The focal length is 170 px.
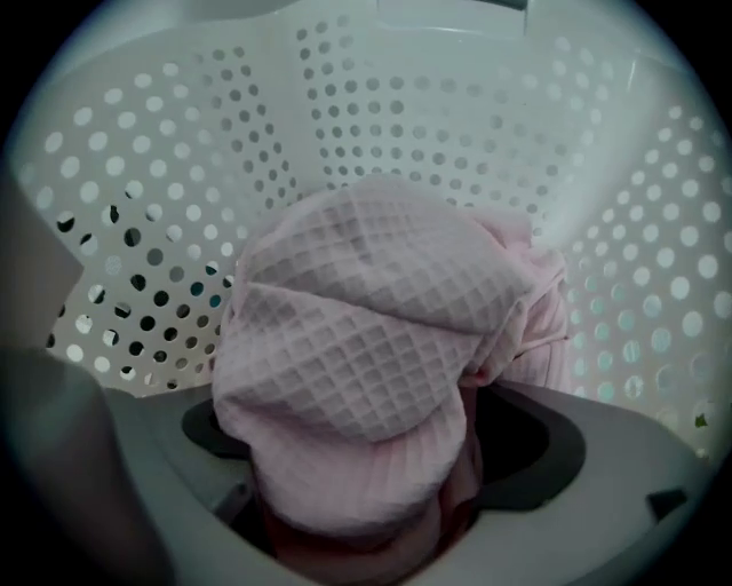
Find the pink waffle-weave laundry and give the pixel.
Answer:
(356, 333)

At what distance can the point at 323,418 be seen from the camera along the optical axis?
6.8cm
